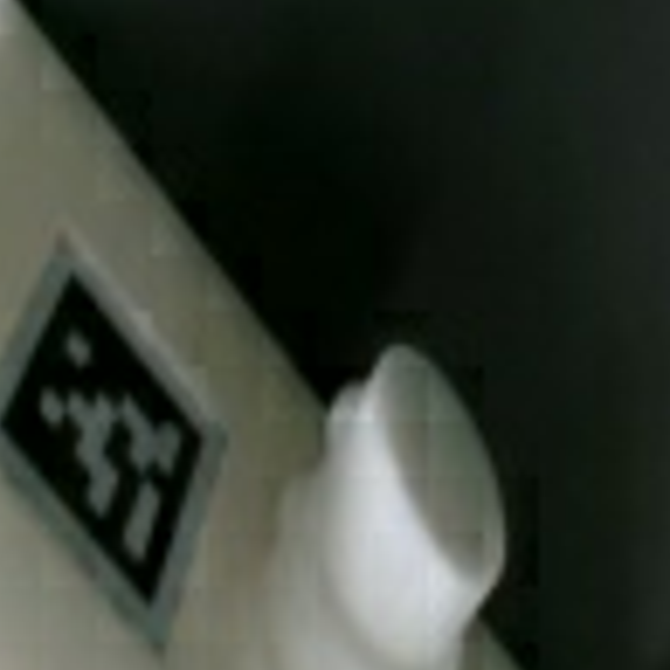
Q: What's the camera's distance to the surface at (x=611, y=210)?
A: I'd estimate 14.5 centimetres.
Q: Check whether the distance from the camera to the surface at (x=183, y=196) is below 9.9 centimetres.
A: no
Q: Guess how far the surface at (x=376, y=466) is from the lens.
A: 12.2 centimetres, roughly.
